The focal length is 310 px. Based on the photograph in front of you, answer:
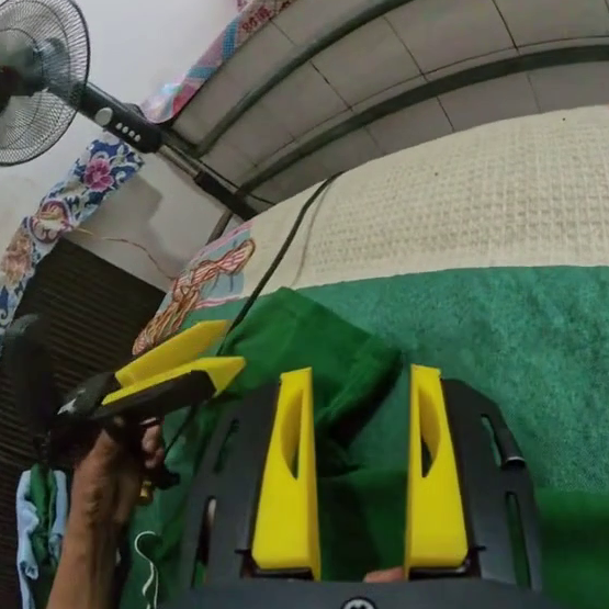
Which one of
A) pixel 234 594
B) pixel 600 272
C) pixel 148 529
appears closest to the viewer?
pixel 234 594

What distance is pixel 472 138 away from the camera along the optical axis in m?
0.394

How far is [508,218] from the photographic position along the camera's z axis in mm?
279

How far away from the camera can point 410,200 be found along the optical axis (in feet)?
1.350

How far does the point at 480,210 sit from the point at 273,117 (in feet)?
3.978

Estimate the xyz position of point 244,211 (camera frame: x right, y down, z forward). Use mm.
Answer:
(-265, -405, 1330)

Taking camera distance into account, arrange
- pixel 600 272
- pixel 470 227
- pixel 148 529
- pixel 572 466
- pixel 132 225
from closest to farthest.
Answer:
pixel 572 466 < pixel 600 272 < pixel 470 227 < pixel 148 529 < pixel 132 225

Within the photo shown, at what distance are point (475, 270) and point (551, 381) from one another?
0.402ft

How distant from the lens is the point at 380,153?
1.202 m

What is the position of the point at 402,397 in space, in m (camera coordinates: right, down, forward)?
(0.079, 0.074, 0.232)

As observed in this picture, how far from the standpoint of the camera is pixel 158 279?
140.9cm

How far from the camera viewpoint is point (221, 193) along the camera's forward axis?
4.148ft

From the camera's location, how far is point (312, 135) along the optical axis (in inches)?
50.56

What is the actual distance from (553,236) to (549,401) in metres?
0.172

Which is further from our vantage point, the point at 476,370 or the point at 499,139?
the point at 499,139

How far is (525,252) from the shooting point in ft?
0.807

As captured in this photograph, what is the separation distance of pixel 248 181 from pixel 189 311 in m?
1.086

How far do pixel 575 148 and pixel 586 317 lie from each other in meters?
0.253

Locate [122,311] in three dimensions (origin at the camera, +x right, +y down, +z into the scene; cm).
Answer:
(-80.1, -0.7, 126.2)

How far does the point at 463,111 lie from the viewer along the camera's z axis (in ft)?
2.893

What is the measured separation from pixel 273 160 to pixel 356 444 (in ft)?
4.988

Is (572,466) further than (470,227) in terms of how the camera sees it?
No

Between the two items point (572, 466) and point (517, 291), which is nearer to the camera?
point (572, 466)
